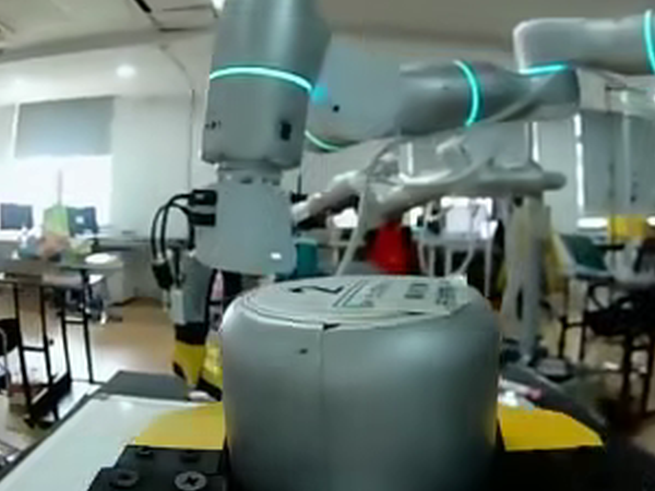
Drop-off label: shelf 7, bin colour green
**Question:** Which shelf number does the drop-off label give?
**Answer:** The label gives shelf 7.

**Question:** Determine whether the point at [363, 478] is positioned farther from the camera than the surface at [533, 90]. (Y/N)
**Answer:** N

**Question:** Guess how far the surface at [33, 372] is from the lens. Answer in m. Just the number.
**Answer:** 2.2

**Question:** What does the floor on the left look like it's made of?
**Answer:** Wood or a wood-look material

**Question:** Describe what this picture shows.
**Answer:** A grey robot arm with glowing blue-green rings stands in a bright room with desks, with a large rounded grey part with a label on top close to the camera.

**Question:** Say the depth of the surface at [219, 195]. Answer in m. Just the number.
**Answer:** 0.4

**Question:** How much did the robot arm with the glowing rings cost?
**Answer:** The photo can't tell me that.

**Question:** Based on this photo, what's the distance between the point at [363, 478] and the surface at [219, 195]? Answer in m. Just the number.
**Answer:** 0.3

